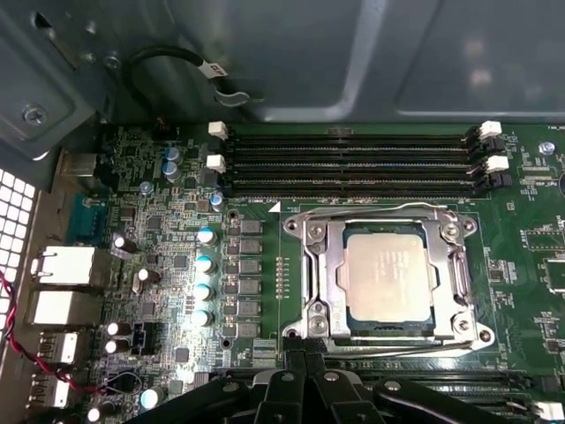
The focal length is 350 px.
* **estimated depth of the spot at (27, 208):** 152 mm.
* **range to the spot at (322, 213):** 188 mm.
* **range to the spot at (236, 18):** 143 mm.
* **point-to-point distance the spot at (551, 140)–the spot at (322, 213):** 142 mm.
